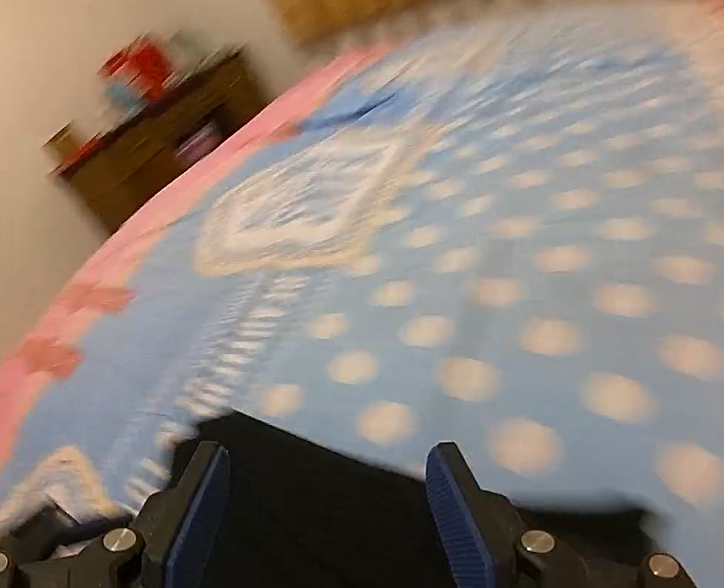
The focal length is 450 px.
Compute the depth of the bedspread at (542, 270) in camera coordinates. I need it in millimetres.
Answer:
299 millimetres or so.
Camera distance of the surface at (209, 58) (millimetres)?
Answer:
Its depth is about 2309 millimetres.
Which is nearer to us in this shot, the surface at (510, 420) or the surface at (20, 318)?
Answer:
Should be the surface at (510, 420).
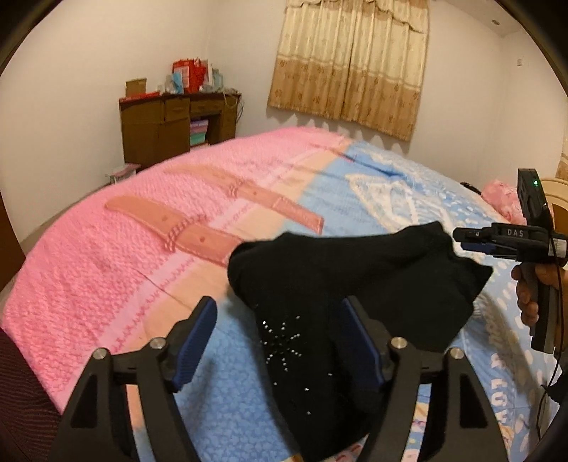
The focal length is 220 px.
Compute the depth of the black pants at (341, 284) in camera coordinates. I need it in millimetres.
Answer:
158 millimetres or so.
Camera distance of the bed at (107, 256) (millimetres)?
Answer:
Its depth is about 171 millimetres.
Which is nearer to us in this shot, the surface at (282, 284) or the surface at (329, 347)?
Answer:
Should be the surface at (329, 347).
